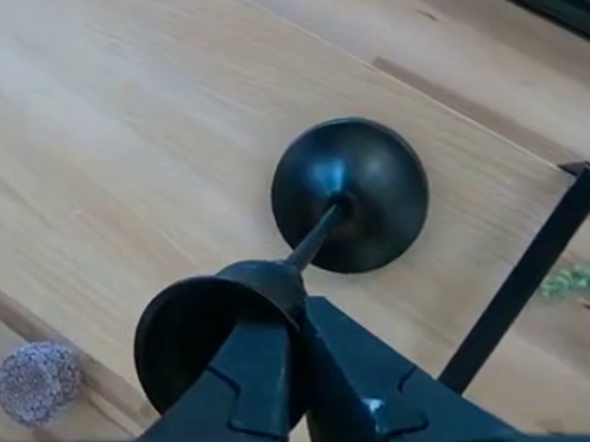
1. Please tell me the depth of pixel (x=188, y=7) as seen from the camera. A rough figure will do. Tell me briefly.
26 centimetres from the camera.
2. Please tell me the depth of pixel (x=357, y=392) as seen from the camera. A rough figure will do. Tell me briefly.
7 centimetres from the camera.
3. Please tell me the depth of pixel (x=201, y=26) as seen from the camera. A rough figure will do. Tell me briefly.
26 centimetres from the camera.
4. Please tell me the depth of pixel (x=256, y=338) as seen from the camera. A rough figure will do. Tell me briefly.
8 centimetres from the camera.
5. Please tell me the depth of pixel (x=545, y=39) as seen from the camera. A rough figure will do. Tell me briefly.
37 centimetres from the camera.
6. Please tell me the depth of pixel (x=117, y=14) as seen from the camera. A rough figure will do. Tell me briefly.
27 centimetres from the camera.
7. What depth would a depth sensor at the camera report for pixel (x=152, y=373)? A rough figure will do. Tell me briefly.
Around 10 centimetres.
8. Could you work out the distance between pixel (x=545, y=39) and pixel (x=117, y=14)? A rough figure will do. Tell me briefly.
Best guess: 27 centimetres.
